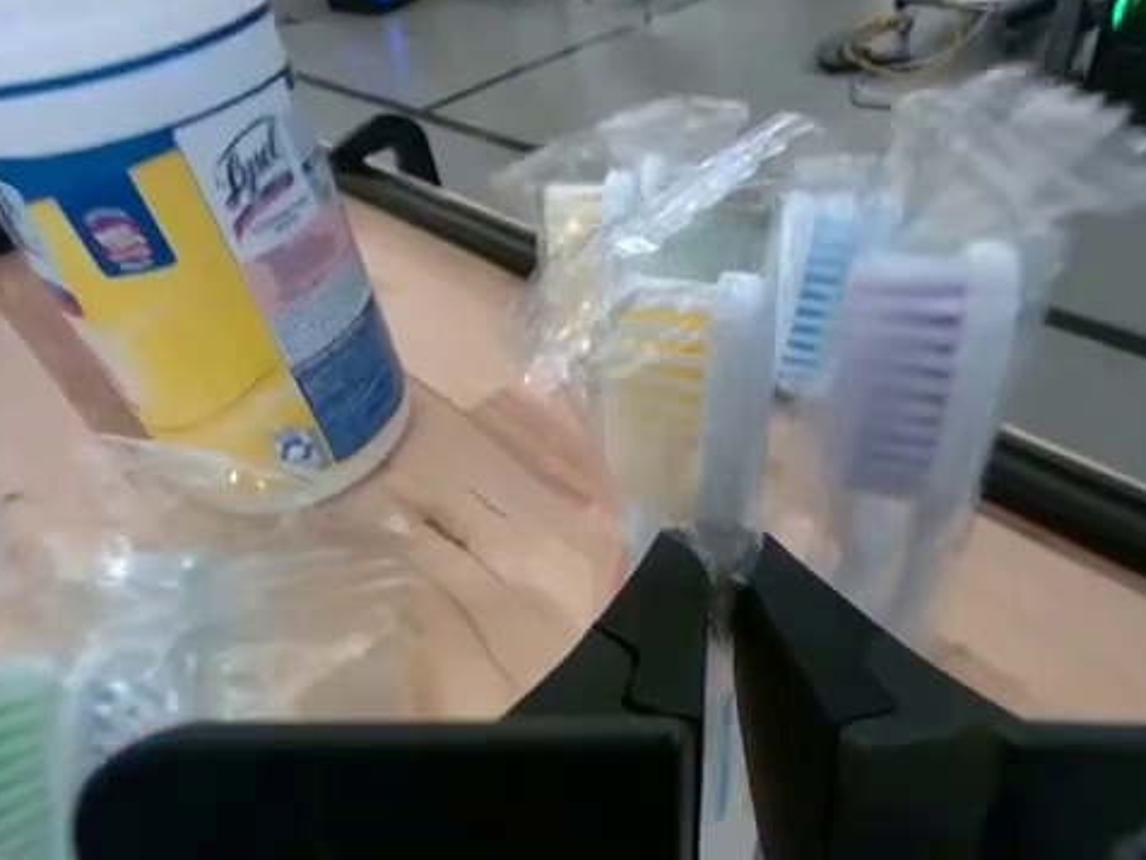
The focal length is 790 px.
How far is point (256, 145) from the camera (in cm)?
25.7
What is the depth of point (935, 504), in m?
0.09
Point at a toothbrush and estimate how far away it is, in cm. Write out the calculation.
Position in the image: (932, 309)
Edges: (828, 419), (986, 448)
Span in pixels = √((986 − 828)² + (448 − 419)²) = 161 px
Actual span ≈ 1.7 cm
Distance = focal length × actual span ÷ span in pixels = 790 × 1.7 ÷ 161 = 8.3 cm
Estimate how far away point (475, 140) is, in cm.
295.2
